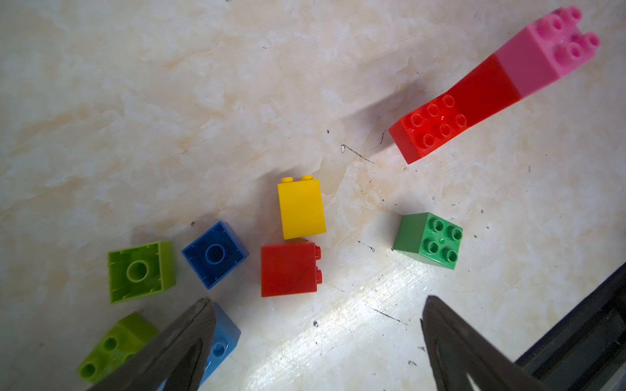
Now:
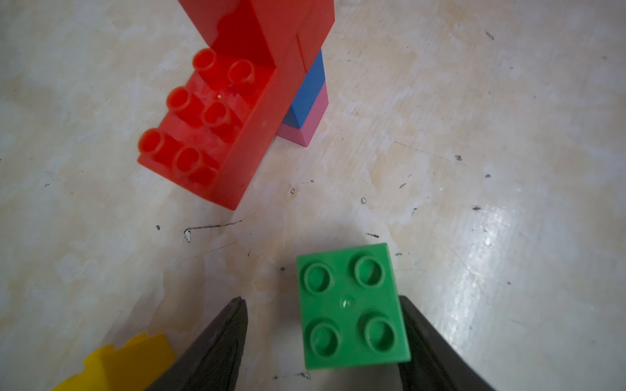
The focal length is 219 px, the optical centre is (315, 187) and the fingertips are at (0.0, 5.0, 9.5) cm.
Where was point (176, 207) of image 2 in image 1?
[342, 128]
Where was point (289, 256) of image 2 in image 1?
[388, 197]
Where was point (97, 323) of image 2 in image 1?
[277, 156]
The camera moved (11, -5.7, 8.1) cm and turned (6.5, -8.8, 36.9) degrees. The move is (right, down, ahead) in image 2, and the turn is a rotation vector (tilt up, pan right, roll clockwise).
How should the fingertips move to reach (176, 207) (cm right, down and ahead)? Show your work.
Match in image 1: (342, 128)
Lens distortion: small
With the camera's turn undone = (342, 128) rotated by (-6.5, 8.8, -36.9) degrees = (340, 137)
Shift in x = 340 - 176 = 164 px
Pixels from centre = 340 - 315 = 25 px
Depth = (focal length * move right - pixels from centre * move ahead) / shift = (219 * 11 - 25 * 8.1) / 164 = (2409 - 202.5) / 164 = 2206.5 / 164 = 13.5 cm
Right of the camera = (x - centre x) * depth / focal length = (176 - 315) * 13.5 / 219 = -8.6 cm
Down from the camera = (y - centre y) * depth / focal length = (207 - 187) * 13.5 / 219 = 1.2 cm
From the fingertips = (right, down, depth) - fingertips = (-8.6, 1.2, 13.5) - (0.0, 5.0, 9.5) = (-8.6, -3.8, 4.0) cm
Between the fingers? no
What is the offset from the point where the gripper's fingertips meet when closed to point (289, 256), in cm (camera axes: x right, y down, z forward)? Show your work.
Match in image 1: (388, 197)
Lens distortion: small
With the camera's turn undone = (388, 197) rotated by (-6.5, 8.8, -36.9) degrees = (424, 162)
Shift in x = 424 - 289 = 135 px
Pixels from centre = 424 - 315 = 109 px
Depth = (focal length * move right - pixels from centre * move ahead) / shift = (219 * 11 - 109 * 8.1) / 135 = (2409 - 882.9) / 135 = 1526.1 / 135 = 11.3 cm
Right of the camera ≈ -1.3 cm
Down from the camera ≈ 3.3 cm
From the fingertips = (right, down, depth) - fingertips = (-1.3, 3.3, 11.3) - (0.0, 5.0, 9.5) = (-1.3, -1.7, 1.8) cm
Between the fingers? no
